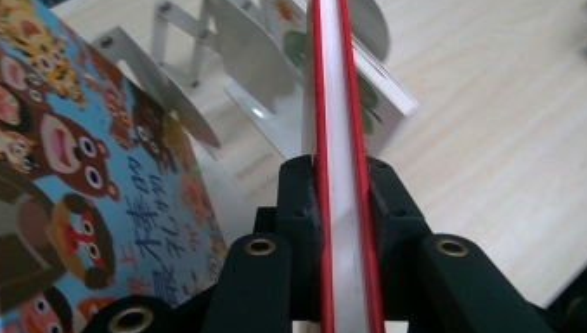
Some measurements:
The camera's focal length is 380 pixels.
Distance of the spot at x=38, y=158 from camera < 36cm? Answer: yes
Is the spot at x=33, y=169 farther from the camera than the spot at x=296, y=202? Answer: yes
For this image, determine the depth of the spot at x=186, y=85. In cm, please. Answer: 37.6cm
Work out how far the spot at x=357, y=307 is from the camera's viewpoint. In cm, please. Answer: 7.6cm
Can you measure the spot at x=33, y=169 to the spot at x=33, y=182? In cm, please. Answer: 0.7cm
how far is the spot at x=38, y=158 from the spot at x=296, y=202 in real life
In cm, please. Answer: 13.1cm
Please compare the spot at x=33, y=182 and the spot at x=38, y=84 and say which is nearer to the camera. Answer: the spot at x=33, y=182
